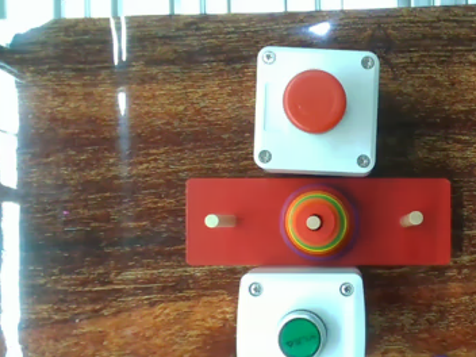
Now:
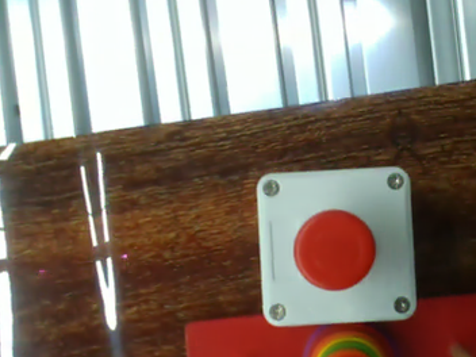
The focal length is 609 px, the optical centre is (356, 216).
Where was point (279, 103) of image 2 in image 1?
[280, 10]
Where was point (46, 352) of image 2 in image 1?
[66, 194]
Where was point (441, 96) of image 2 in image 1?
[414, 17]
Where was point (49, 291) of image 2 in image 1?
[75, 143]
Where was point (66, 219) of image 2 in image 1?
[95, 85]
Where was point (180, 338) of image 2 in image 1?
[181, 193]
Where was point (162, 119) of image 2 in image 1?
[182, 12]
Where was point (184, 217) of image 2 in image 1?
[193, 93]
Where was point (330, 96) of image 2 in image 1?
[323, 9]
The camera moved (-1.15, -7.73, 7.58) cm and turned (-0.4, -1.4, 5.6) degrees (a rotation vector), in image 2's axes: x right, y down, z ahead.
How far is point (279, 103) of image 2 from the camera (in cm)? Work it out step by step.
Match in image 1: (280, 10)
Lens distortion: small
Corrected for the turn = (280, 10) rotated by (0.4, 1.4, -5.6) degrees = (275, 14)
Parallax in y = 14 - 103 = -89 px
Pixels from centre = 14 - 216 = -202 px
Depth = (focal length · move down - pixels from centre · move ahead) / parallax = (609 · (-7.73) - (-202) · 7.58) / (-89) = (-4707.57 - (-1531.16)) / (-89) = -3176.41 / (-89) = 35.7 cm
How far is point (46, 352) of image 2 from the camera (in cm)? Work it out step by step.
Match in image 1: (66, 194)
Lens distortion: small
Corrected for the turn = (66, 194) rotated by (0.4, 1.4, -5.6) degrees = (83, 217)
Parallax in y = 217 - 352 = -135 px
Pixels from centre = 217 - 216 = 1 px
Depth = (focal length · move down - pixels from centre · move ahead) / parallax = (609 · (-7.73) - 1 · 7.58) / (-135) = (-4707.57 - 7.58) / (-135) = -4715.15 / (-135) = 34.9 cm
